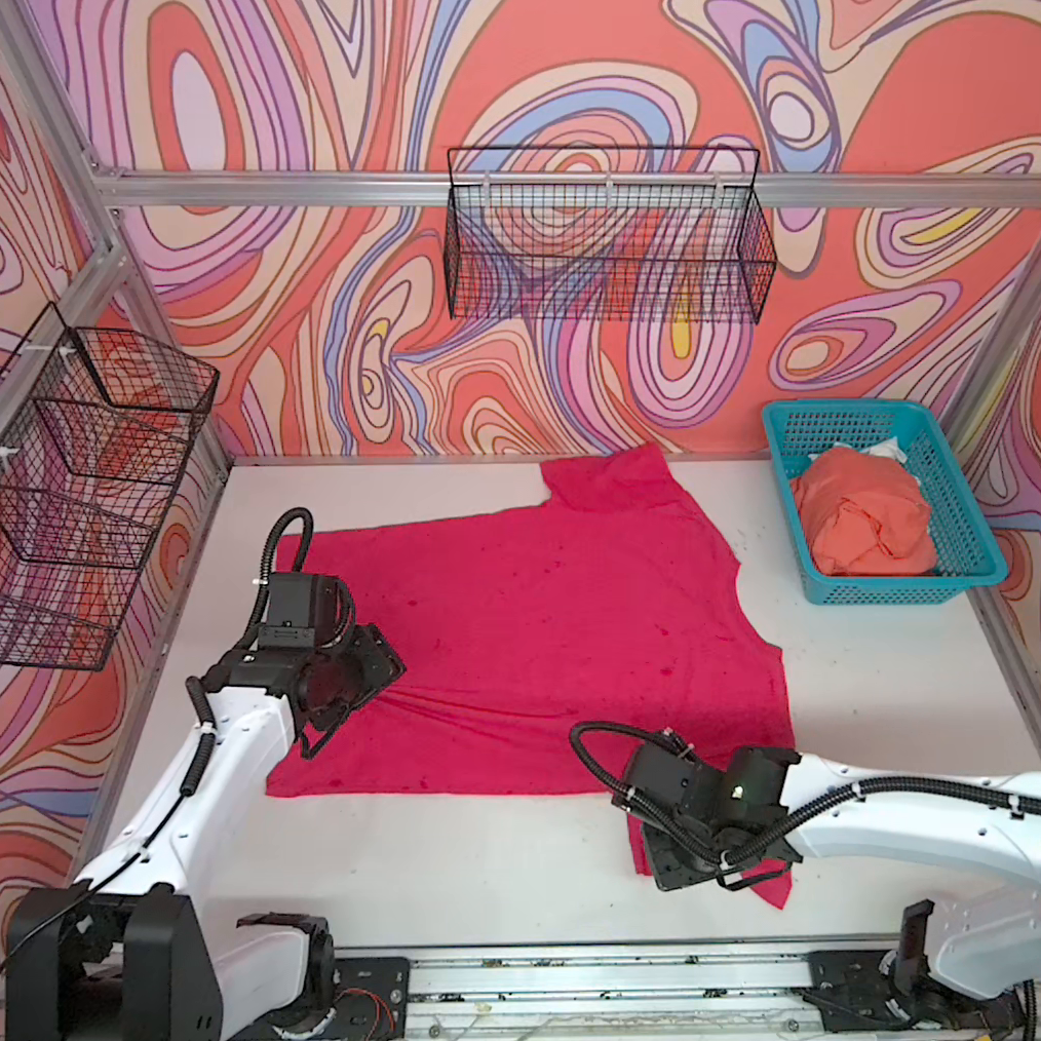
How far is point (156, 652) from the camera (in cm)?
106.5
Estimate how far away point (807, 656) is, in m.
1.014
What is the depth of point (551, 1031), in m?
0.733
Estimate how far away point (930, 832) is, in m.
0.487
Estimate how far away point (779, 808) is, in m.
0.559
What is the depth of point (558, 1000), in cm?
76.3
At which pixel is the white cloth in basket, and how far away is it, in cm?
(894, 455), 120.1 cm
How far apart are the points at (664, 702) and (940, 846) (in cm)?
48.1
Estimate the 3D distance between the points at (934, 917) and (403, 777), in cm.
56.6
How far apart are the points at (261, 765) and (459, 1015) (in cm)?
38.1
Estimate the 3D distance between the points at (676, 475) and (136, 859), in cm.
94.5
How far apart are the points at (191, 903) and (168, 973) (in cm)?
3.3
